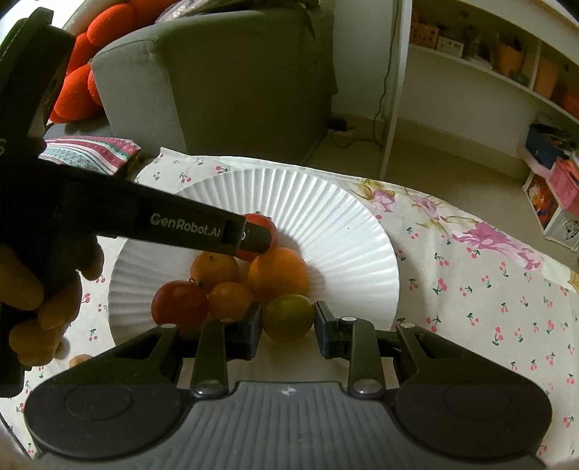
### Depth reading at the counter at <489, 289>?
0.202 m

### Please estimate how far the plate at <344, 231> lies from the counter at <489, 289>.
0.158 m

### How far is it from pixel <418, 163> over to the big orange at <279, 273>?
0.955 m

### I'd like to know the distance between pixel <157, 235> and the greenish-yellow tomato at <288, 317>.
0.076 m

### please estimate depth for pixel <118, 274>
0.177 m

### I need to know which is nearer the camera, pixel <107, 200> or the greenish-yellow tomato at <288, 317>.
Pixel <107, 200>

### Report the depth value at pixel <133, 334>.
0.152 m

